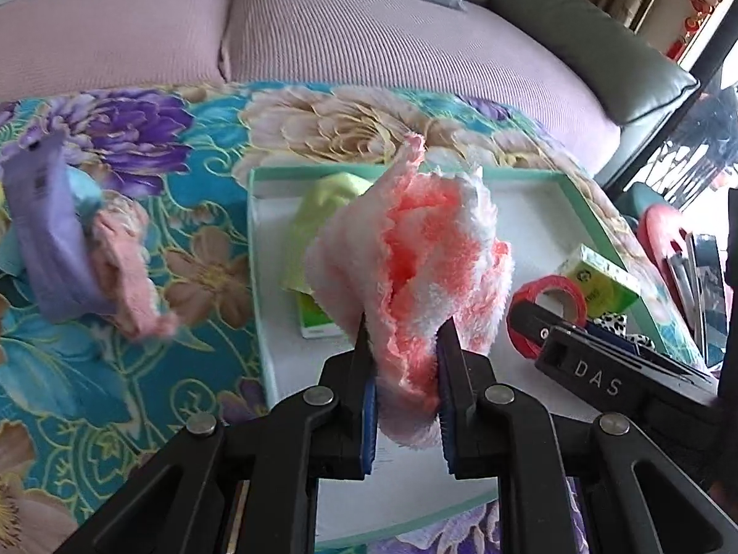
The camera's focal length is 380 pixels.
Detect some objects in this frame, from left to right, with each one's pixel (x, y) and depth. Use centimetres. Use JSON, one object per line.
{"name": "pink cloth", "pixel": [120, 259], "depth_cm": 14.5}
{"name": "light green cloth", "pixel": [330, 193], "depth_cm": 22.3}
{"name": "pink cloth", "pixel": [416, 252], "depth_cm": 9.1}
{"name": "white tray", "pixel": [543, 217], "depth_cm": 33.8}

